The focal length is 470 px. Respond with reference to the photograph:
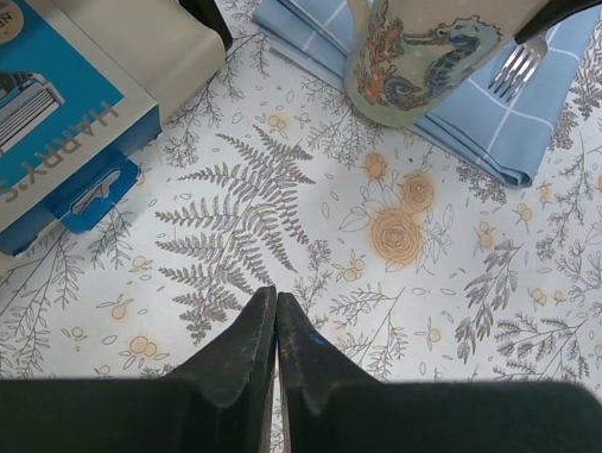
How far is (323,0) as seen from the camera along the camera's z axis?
376 mm

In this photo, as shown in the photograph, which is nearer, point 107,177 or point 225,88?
point 107,177

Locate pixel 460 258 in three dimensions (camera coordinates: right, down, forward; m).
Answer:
(0.122, 0.025, 0.362)

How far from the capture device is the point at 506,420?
0.104 feet

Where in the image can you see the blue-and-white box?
(12,98)

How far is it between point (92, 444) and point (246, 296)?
28.2 centimetres

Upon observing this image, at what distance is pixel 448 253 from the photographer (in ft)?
1.18

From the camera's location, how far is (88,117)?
24.3 cm

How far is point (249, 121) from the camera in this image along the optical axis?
1.114ft

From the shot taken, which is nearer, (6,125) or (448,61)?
(6,125)

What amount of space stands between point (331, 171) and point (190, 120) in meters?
0.11

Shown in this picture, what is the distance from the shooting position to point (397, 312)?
1.105ft

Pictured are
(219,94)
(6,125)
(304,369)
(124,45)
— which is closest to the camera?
(304,369)

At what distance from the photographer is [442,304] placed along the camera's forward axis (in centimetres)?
34.8

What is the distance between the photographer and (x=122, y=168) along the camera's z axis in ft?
0.83

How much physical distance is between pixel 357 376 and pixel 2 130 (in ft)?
0.77

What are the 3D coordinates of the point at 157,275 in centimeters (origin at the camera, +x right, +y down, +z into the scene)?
(-9.3, 3.2, 29.6)

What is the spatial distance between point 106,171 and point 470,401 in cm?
25.0
